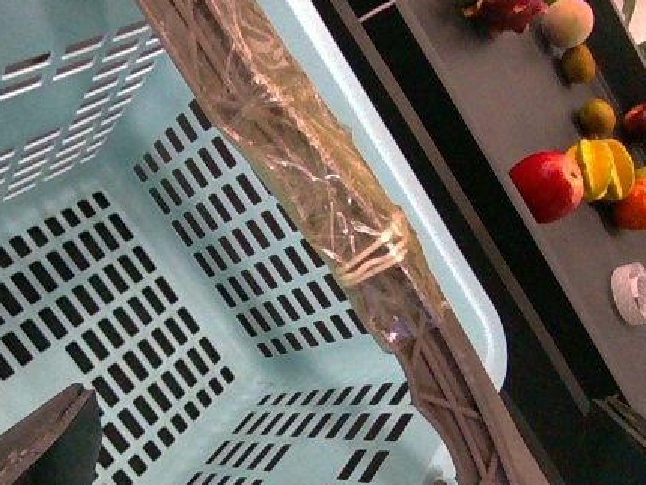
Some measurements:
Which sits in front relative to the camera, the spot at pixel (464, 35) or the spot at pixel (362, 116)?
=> the spot at pixel (362, 116)
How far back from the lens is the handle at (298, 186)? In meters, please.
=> 0.109 m
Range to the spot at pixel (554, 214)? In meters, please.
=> 0.848 m
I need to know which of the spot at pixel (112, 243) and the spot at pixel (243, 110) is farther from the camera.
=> the spot at pixel (112, 243)
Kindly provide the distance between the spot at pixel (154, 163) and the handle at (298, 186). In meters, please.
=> 0.328 m
